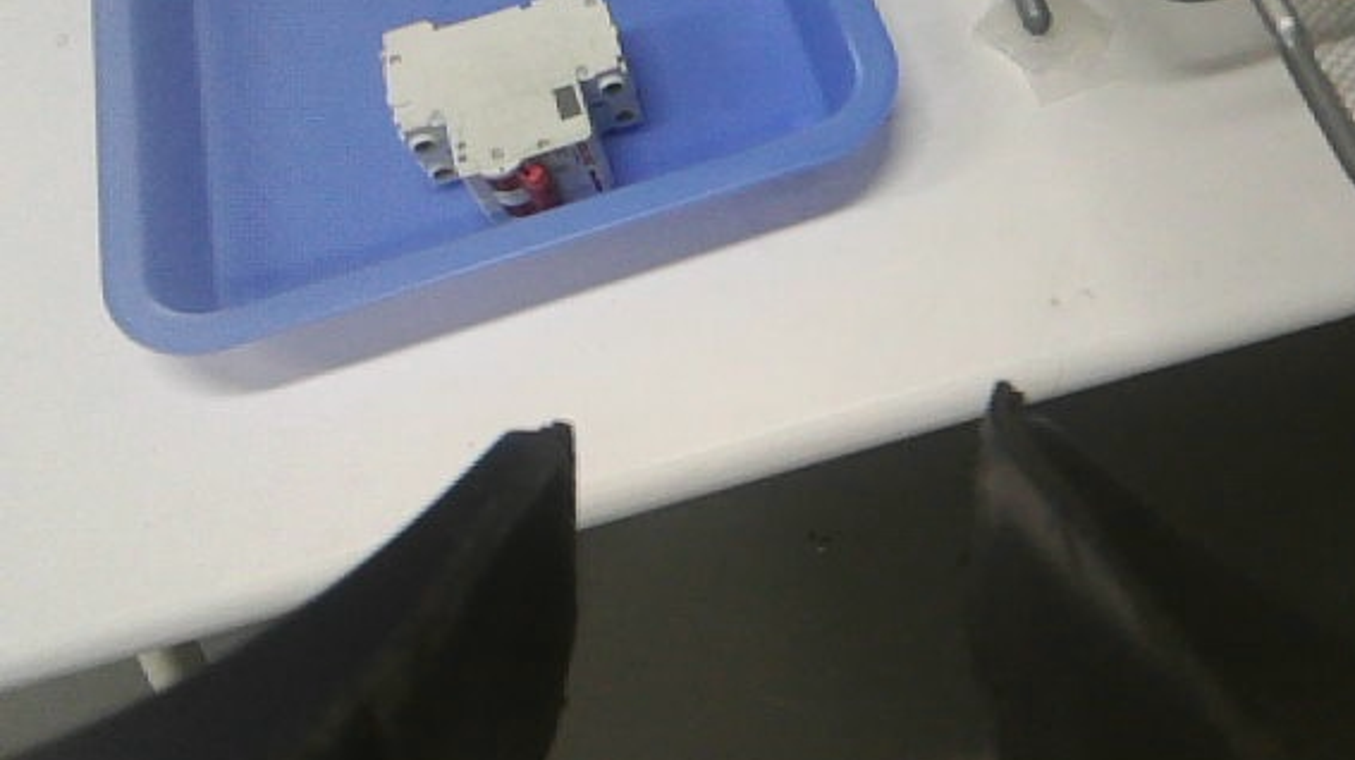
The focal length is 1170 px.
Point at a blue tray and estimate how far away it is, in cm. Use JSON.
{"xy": [268, 206], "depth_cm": 40.7}
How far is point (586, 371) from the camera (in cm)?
36.8
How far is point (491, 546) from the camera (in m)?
0.092
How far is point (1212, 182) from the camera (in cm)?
37.6
